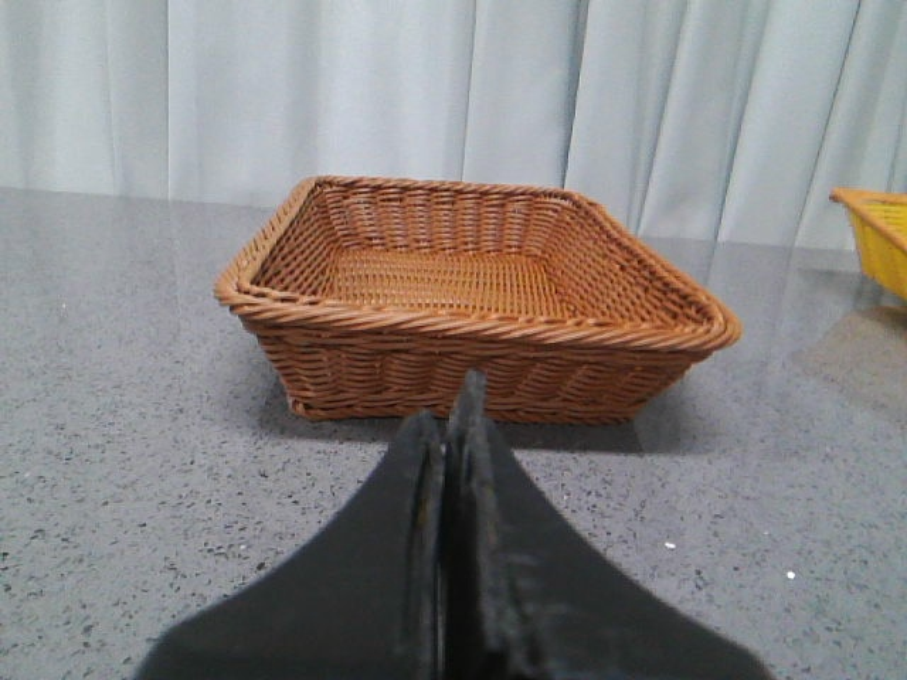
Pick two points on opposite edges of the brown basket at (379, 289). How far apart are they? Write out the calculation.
Real size ≈ 23.8 cm
Opposite edges: (217, 296), (720, 304)
Size in the image = √((720 − 217)² + (304 − 296)²) = 503 px
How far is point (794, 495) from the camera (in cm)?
31.1
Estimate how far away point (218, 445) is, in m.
0.310
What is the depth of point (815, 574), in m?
0.261
